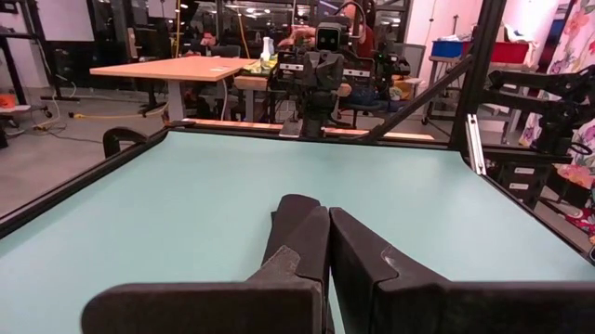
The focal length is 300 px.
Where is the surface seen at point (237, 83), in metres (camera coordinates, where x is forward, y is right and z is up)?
(1.546, -0.323, 0.444)

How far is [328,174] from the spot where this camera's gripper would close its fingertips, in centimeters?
44.6

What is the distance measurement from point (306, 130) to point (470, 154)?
35.8 cm

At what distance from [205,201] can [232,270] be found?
0.155 m

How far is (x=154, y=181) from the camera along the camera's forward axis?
50.6 cm

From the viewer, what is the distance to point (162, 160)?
58.8cm

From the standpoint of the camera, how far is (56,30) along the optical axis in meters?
2.701

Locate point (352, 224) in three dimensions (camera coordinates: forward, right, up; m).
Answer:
(0.089, 0.015, -0.016)

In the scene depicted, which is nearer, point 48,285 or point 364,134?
point 48,285

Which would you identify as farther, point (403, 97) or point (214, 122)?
point (403, 97)

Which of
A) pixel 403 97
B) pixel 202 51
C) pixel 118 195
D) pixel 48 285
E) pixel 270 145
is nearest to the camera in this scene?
pixel 48 285

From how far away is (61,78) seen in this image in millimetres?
2906

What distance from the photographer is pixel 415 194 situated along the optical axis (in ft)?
1.633

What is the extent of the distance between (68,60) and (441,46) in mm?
3368

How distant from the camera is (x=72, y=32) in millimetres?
2783

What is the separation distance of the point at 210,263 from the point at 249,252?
0.045 meters

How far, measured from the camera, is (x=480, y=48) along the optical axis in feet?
2.042

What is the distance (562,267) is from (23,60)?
3.970 meters

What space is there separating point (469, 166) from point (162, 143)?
2.175 ft

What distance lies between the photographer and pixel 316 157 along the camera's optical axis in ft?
2.074

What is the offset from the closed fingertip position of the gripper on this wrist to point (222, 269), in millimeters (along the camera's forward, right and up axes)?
(219, -95, -91)

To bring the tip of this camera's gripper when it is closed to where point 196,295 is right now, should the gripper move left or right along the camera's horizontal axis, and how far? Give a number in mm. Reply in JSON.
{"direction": "left", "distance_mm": 22}

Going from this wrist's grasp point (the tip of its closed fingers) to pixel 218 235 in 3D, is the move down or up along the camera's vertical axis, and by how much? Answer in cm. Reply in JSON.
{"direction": "down", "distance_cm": 6.5}

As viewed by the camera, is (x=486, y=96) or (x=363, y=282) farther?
(x=486, y=96)

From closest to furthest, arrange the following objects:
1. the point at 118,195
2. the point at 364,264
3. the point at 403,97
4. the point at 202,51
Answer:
the point at 364,264, the point at 118,195, the point at 403,97, the point at 202,51

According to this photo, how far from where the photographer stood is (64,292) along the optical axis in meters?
0.290

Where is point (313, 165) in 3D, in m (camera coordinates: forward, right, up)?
(0.591, 0.026, 0.007)
